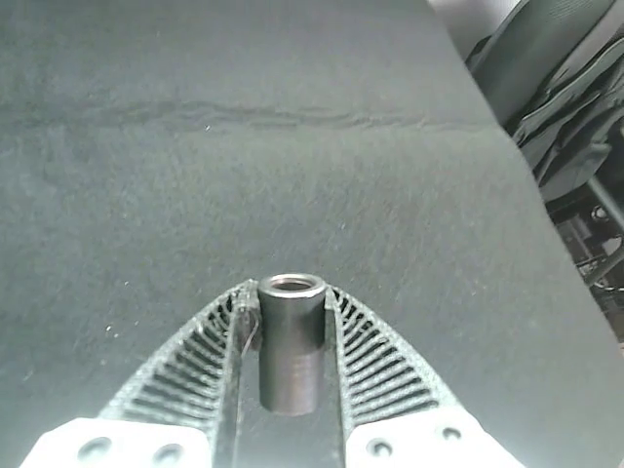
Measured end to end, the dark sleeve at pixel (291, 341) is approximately 4.2 centimeters.
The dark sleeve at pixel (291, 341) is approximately 1.8 centimeters in width.
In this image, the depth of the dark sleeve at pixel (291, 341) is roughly 12.5 centimeters.
